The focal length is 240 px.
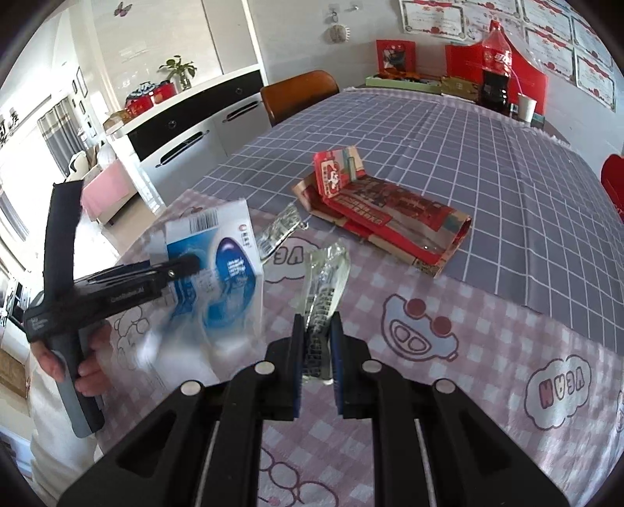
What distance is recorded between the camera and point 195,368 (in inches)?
6.56

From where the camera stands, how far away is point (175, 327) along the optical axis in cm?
19.4

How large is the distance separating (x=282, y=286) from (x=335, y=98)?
649 mm

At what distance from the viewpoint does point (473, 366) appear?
0.433 ft

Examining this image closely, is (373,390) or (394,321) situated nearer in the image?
(373,390)

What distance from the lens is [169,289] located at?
22.1cm

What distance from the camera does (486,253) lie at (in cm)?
18.9

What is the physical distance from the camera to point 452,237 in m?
0.188

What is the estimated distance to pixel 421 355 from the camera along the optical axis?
5.81 inches

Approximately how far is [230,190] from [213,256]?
0.162m

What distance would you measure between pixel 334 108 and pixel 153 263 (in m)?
0.550

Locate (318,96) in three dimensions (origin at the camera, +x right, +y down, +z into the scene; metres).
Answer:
(0.017, -0.615, 0.738)

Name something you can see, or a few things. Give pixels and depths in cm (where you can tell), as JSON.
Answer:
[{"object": "cola bottle", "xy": [495, 74]}, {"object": "paper cup", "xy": [526, 109]}, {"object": "grey grid tablecloth", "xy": [448, 148], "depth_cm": 32.3}, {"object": "flattened red box", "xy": [382, 218], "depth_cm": 21.9}, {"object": "brown chair", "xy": [300, 94], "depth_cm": 66.9}, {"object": "clear plastic wrapper", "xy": [323, 281]}]

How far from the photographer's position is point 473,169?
0.277 meters

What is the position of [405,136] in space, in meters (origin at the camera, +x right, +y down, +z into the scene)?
(0.163, -0.224, 0.365)

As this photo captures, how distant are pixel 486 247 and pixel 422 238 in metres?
0.074

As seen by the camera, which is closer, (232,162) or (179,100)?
(232,162)

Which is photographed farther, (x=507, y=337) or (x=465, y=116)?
(x=465, y=116)
